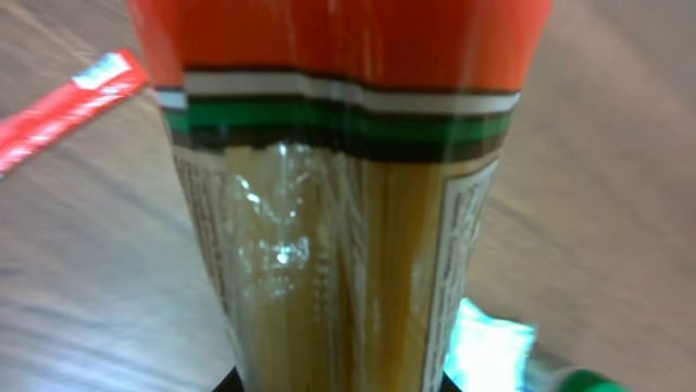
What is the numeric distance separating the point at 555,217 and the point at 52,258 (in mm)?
447

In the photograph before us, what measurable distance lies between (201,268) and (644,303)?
18.13 inches

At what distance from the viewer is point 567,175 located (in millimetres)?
370

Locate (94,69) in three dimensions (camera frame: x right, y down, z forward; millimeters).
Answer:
(-191, -95, 265)

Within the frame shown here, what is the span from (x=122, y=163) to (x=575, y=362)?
0.465 m

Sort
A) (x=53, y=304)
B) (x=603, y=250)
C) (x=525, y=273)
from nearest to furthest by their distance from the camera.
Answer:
(x=53, y=304) → (x=525, y=273) → (x=603, y=250)

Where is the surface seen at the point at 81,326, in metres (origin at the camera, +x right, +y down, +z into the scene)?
(-0.197, 0.098, 0.261)

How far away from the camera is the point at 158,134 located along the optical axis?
27.9 cm

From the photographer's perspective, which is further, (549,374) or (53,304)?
(549,374)

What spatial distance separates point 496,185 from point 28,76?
1.325ft

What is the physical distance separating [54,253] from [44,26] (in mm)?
171

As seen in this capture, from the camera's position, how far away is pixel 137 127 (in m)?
0.276

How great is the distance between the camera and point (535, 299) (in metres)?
0.353

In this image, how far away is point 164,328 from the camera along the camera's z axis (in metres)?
0.274

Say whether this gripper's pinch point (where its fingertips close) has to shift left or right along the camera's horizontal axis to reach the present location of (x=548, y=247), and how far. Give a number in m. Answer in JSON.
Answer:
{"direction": "right", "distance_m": 0.209}

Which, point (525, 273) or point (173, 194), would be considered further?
point (525, 273)

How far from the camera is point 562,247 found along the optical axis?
364 millimetres

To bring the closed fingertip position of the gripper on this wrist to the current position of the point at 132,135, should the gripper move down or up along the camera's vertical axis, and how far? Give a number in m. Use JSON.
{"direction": "up", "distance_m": 0.081}

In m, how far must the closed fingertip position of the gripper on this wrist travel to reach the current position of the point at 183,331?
0.234

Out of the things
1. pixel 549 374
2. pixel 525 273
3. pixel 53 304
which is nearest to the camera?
pixel 53 304

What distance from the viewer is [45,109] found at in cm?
25.5

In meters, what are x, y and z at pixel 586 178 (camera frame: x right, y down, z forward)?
(0.259, -0.017, 0.375)

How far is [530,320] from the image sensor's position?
0.351 metres

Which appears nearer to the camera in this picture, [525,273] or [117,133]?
[117,133]

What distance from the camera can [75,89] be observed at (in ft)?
0.855

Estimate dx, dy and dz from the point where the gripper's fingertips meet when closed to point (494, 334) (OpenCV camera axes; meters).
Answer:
(0.142, 0.099, 0.240)

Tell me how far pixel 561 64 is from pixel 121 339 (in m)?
0.486
